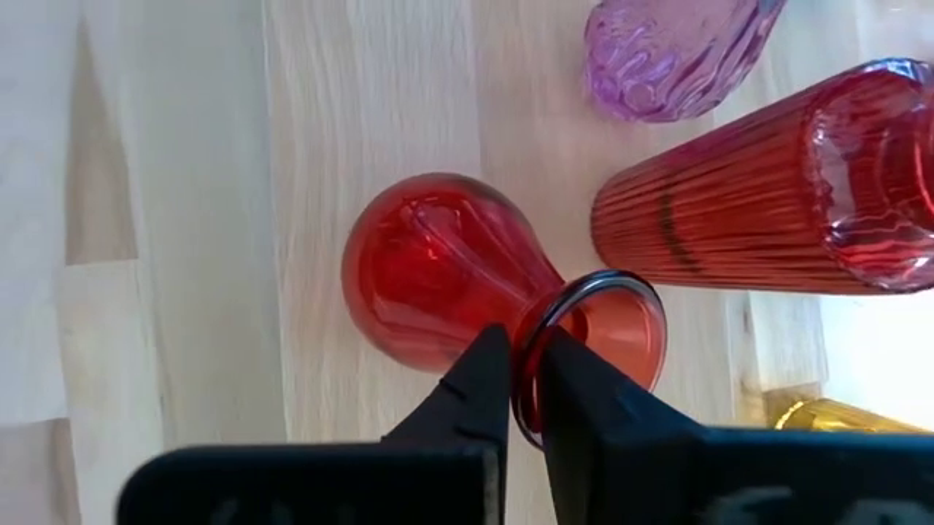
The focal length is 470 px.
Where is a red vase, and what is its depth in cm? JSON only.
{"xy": [782, 204], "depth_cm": 11.2}
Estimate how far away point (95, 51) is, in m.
0.222
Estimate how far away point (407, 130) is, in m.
0.198
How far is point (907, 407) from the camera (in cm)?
28.1
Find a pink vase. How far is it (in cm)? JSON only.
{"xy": [673, 48], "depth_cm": 15.4}
